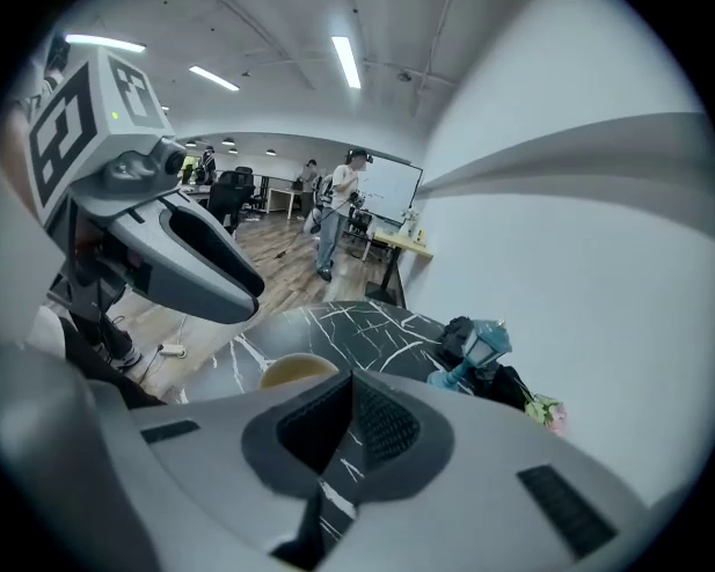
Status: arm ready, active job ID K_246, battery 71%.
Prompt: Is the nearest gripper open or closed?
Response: slightly open

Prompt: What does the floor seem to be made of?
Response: wood planks

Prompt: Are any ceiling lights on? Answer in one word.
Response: Yes

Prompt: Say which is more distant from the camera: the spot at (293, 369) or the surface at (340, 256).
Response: The surface at (340, 256).

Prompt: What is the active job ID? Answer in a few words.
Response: K_246

